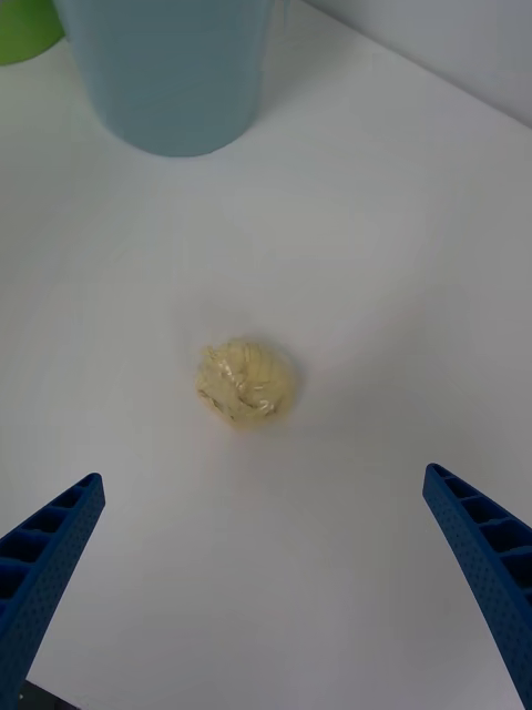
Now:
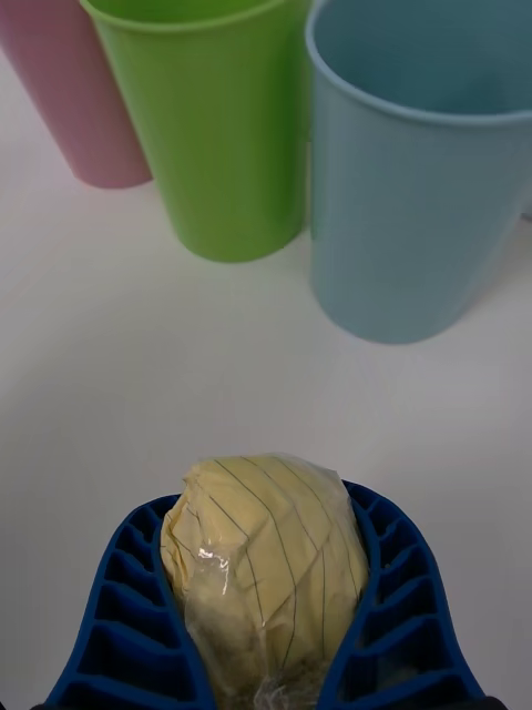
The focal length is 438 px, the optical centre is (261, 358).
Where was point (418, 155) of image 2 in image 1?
out of view
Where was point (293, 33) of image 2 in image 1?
out of view
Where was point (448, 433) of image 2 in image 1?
[230, 233]
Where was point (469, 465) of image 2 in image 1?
[249, 262]
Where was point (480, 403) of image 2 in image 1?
[262, 201]
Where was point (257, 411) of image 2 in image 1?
[30, 229]
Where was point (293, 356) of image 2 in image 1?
[65, 166]
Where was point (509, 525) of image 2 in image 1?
[283, 311]
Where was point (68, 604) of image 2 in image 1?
out of view
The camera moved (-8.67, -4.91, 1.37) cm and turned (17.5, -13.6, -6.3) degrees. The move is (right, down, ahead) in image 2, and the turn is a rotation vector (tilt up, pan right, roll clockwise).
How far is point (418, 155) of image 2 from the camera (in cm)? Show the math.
Match in image 1: out of view, so can't triangulate
Estimated depth: about 21.7 cm
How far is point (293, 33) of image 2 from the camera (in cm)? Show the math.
Match in image 1: out of view, so can't triangulate
Estimated depth: about 27.6 cm
